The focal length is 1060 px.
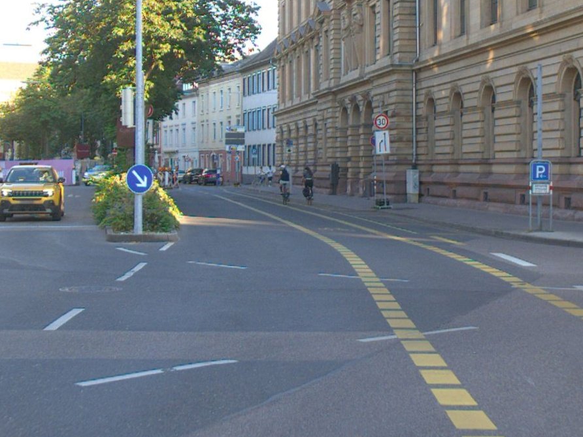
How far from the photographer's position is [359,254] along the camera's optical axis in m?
19.4

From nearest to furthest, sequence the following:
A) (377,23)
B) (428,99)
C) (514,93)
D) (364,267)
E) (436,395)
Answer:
(436,395), (364,267), (514,93), (428,99), (377,23)

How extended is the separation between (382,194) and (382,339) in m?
38.7

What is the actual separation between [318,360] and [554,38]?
24.9m

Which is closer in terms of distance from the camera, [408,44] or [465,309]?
[465,309]

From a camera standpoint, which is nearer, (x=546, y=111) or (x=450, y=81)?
(x=546, y=111)

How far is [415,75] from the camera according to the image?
45834 millimetres

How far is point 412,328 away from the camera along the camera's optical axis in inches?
411

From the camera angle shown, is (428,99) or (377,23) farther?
(377,23)

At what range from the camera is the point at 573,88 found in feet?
103

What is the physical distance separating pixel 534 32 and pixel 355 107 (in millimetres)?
23043

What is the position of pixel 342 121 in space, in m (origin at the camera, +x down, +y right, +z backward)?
(-5.13, 2.84, -58.55)

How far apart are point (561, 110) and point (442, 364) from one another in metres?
24.1

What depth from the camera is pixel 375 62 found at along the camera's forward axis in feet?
173

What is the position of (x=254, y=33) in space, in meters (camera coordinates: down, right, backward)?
(-5.96, -1.25, -35.52)

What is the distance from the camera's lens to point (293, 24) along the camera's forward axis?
7782 cm

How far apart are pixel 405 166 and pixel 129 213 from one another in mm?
23736

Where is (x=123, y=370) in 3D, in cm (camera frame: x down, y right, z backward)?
(111, -129, -820)

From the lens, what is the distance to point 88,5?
3507 cm

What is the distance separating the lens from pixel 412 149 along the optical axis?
4600 cm

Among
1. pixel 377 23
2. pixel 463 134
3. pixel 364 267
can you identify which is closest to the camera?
pixel 364 267

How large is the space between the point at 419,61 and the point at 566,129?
15.3 m

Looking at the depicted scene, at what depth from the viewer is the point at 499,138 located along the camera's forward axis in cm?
3634
